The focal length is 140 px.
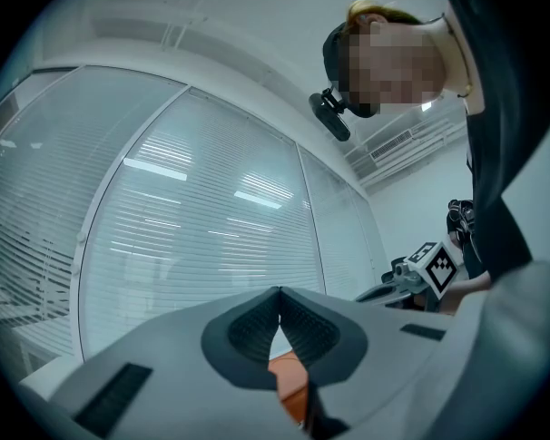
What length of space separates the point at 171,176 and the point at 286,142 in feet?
3.486

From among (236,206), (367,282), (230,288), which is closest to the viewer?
(230,288)

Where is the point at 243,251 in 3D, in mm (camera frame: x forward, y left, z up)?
(553, 130, -133)

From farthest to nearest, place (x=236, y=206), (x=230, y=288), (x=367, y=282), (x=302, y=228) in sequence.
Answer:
(x=367, y=282) → (x=302, y=228) → (x=236, y=206) → (x=230, y=288)

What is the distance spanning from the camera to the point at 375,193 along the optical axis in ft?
8.293

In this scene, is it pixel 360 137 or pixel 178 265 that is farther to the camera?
pixel 360 137

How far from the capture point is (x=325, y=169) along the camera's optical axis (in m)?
1.529

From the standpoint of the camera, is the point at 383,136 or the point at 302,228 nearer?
the point at 302,228

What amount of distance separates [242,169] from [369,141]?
279.1cm

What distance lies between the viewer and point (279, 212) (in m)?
0.772

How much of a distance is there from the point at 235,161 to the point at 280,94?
6.191 feet

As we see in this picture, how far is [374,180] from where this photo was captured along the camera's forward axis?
2.392 metres

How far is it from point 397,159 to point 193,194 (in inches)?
120.81

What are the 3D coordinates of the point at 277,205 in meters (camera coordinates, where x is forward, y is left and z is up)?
(0.785, -0.013, 0.084)

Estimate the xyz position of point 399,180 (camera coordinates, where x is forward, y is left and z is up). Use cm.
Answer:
(217.0, -256.5, 82.1)

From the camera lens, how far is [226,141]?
733 millimetres

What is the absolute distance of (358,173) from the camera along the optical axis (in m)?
2.724

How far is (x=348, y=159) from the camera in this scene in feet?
8.449

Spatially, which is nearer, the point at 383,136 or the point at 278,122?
the point at 278,122

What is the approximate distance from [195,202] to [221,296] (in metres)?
0.370

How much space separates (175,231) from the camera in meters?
0.417

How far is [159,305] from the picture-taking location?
301 millimetres

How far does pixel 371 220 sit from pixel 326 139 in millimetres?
1686
